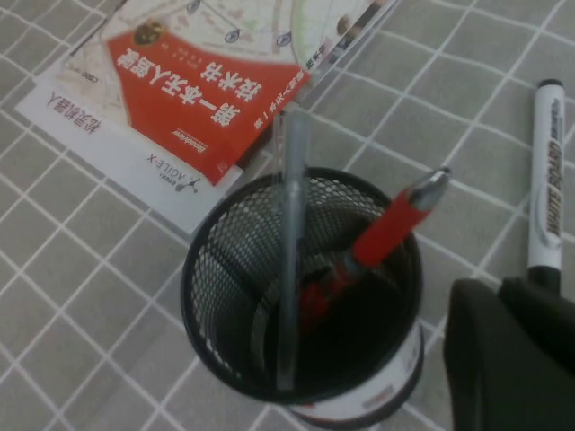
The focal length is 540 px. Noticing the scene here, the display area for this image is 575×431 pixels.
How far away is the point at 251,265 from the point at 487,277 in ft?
0.396

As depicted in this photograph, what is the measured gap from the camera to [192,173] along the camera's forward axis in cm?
35.4

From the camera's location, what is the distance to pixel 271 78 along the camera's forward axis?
0.356 m

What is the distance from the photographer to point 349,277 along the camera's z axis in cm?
21.6

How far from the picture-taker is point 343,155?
33.5cm

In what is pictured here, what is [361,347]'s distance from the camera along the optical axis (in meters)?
0.269

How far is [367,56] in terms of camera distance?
36.6cm

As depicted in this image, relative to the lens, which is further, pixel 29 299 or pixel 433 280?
pixel 29 299

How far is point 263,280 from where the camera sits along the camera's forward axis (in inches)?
10.76

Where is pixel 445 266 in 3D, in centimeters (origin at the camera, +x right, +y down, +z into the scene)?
(8.7, 2.3, 28.6)

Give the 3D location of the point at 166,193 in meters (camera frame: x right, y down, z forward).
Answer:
(-0.074, -0.019, 0.356)

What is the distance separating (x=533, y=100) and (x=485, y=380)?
283 mm

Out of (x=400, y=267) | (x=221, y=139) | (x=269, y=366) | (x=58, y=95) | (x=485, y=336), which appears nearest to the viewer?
(x=485, y=336)

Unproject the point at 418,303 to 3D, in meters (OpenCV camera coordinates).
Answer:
(0.049, 0.029, 0.193)

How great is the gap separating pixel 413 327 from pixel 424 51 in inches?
8.49

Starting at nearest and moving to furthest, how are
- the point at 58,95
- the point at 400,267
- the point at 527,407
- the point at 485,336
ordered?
1. the point at 527,407
2. the point at 485,336
3. the point at 400,267
4. the point at 58,95

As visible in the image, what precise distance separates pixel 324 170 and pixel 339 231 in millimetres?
48

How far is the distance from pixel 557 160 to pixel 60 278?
30.0cm

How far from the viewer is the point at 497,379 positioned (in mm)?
75

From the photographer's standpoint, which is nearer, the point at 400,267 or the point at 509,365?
the point at 509,365

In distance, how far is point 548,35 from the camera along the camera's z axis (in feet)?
1.098

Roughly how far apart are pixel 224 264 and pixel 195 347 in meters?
0.058
